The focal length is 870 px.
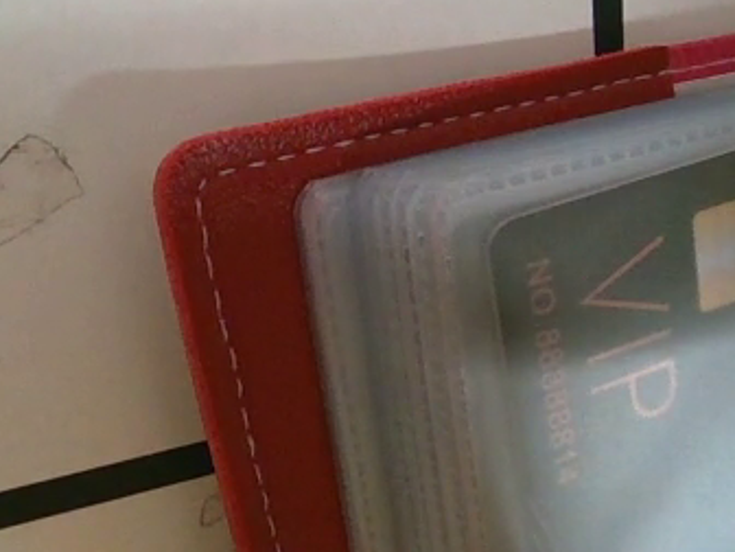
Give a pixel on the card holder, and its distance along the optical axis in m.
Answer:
(250, 430), 0.081 m

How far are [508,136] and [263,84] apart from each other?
0.98 inches

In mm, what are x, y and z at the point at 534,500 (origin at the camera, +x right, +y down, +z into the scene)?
(17, 23, 88)

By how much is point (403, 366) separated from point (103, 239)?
31mm

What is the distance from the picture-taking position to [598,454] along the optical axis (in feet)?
0.295

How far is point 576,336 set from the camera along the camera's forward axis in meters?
0.086

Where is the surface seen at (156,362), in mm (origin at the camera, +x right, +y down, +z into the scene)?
(-21, 9, 86)

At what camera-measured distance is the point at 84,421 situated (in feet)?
0.280

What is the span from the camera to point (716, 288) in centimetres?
9.1

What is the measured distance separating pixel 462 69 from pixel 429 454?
40 mm

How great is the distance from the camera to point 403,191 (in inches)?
3.08

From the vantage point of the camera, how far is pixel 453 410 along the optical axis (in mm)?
82

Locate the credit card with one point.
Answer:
(705, 430)

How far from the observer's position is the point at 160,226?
0.077 meters

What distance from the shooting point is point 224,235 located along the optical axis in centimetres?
7.8

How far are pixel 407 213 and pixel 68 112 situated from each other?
32 millimetres

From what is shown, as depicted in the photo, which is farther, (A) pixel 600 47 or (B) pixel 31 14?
(A) pixel 600 47
